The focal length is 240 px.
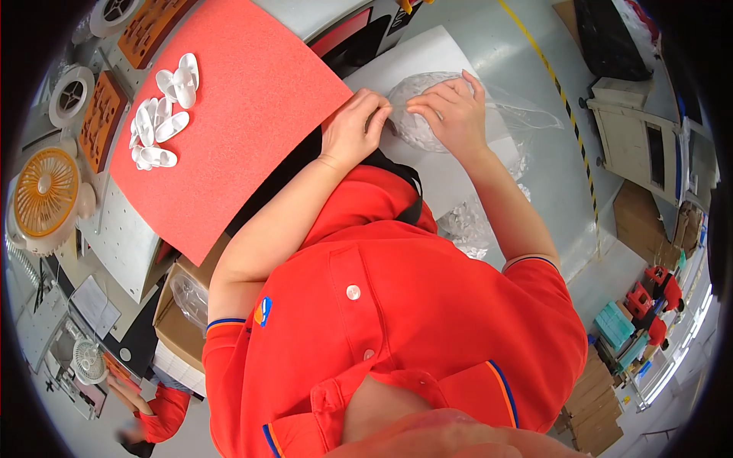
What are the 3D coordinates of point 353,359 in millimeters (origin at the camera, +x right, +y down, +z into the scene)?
(-10, 89, 164)

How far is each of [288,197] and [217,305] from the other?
162 millimetres

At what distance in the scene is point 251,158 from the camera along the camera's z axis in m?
0.245

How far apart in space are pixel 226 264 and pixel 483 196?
35.4 cm

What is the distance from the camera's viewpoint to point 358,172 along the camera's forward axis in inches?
13.20

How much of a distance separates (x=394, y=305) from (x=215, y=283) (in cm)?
22.2

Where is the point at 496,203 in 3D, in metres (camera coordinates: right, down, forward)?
(0.180, -0.054, 0.290)

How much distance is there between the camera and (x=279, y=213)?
0.278m

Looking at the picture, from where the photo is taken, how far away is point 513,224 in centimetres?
28.9

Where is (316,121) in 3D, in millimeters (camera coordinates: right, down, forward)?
(-57, -137, 241)

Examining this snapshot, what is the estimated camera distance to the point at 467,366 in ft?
0.468

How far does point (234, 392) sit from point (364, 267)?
0.155m

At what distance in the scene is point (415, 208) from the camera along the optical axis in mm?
355

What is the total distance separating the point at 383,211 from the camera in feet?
1.060

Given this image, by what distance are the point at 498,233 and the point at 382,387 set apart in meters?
0.274

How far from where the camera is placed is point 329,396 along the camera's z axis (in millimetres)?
135

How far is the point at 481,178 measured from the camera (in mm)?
283
